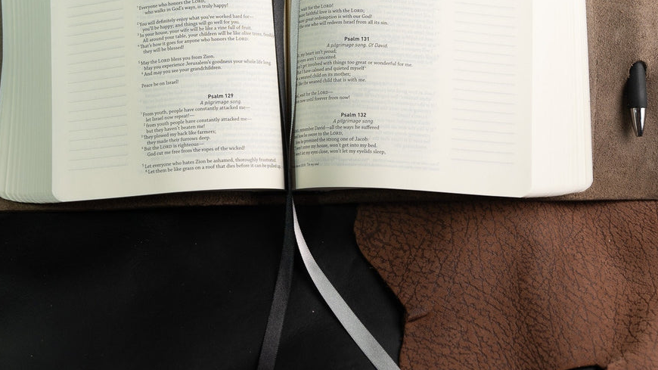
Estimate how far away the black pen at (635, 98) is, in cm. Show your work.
Opposite edges: (638, 61), (638, 136)
Real size parallel to the image plane ≈ 6.3 cm
Size in pixels = 136 − 61 = 75 px
Focal length ≈ 780 px
Distance from the camera = focal length × real size ÷ size in pixels = 780 × 6.3 ÷ 75 = 65.5 cm
